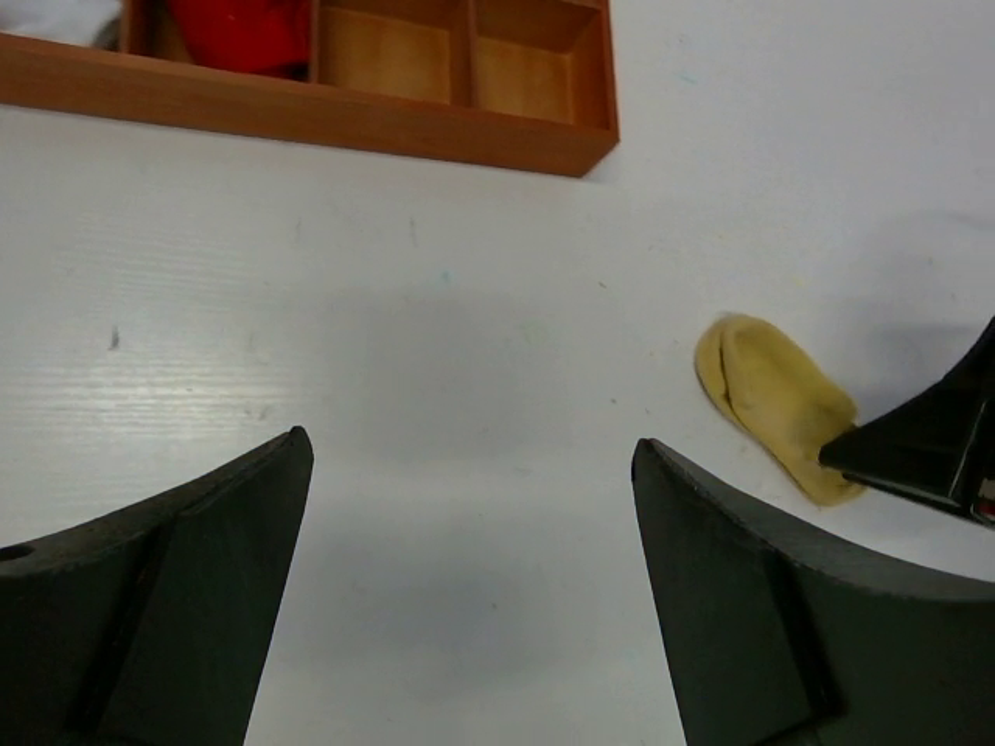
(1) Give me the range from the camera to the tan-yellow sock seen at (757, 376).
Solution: ~41.1 cm.
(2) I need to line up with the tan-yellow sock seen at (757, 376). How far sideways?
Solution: 18.2 cm to the right.
